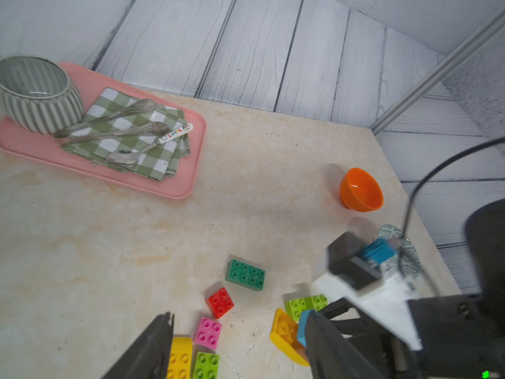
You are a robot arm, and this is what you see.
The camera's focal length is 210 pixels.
<question>When listing objects in order starting from the image's right edge, does the striped cup at x=38, y=99 come before or after the gripper?
(1) after
(2) before</question>
<answer>1</answer>
<question>Of right or left, which half of the picture lacks the part of the pink tray at x=21, y=144?
(1) right
(2) left</question>
<answer>1</answer>
<question>In a sideways sweep starting at the far left edge of the camera view, does the gripper line up with the striped cup at x=38, y=99 before or after its current spot?
(1) before
(2) after</question>
<answer>1</answer>
